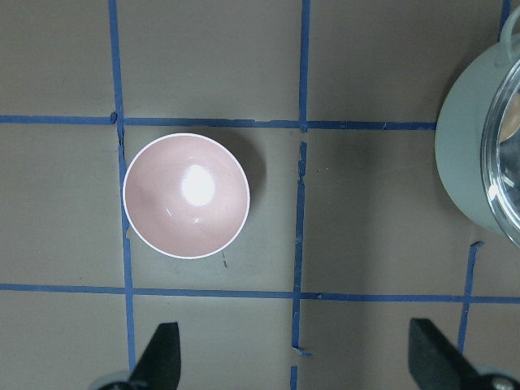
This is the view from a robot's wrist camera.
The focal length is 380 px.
The pink bowl width? A rough figure will do.
Answer: 0.15m
In this picture, how far from the camera is the pink bowl? A rough figure will do.
Answer: 0.51m
